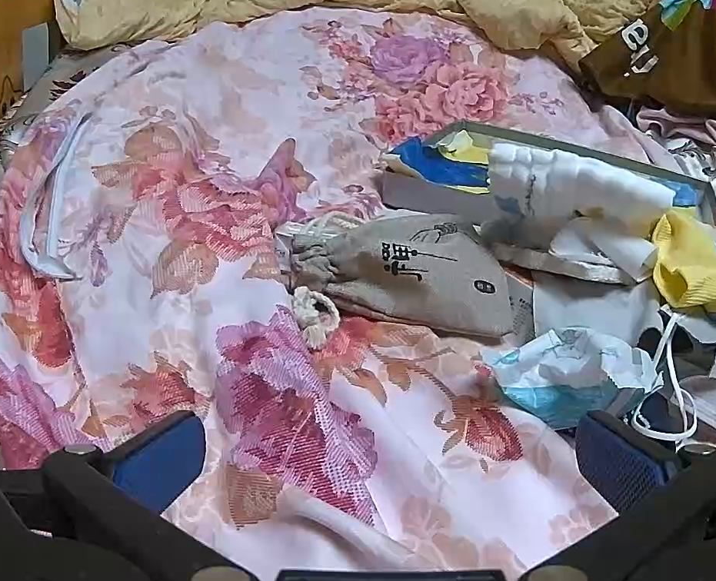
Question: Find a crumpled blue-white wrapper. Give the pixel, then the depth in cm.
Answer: x=561, y=375, 28 cm

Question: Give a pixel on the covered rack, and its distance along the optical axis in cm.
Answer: I can't see the covered rack here.

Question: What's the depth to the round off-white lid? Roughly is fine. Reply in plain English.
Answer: I can't answer that: there isn't a round off-white lid in the photo.

